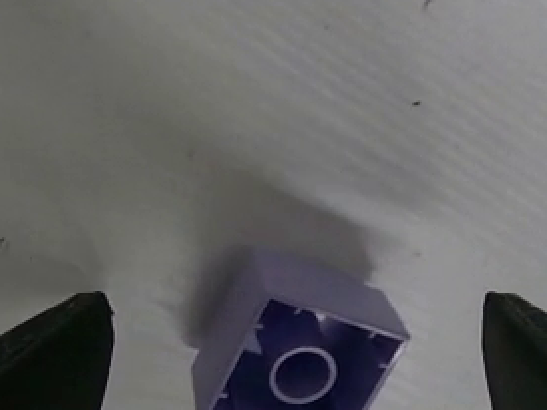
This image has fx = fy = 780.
Input: i need the depth for pixel (305, 160)
(Unit: centimetres) Digits only.
Output: 15.5
Input: i need the depth for the small purple lego at (301, 373)
(Unit: centimetres) Digits only.
Output: 15.6
Input: i need the depth for pixel (180, 371)
(Unit: centimetres) Digits only.
Output: 17.0
Input: i need the depth for pixel (170, 150)
(Unit: centimetres) Digits only.
Output: 15.0
Input: i need the depth for pixel (361, 12)
(Unit: centimetres) Digits only.
Output: 14.6
Input: i need the depth for pixel (64, 407)
(Unit: centimetres) Digits only.
Output: 12.6
Input: Depth estimate for pixel (279, 251), please. (Unit: centimetres) Digits only.
Output: 16.2
Input: Could you estimate how far pixel (0, 130) is from the camera in centimetres? Digits only.
Output: 14.4
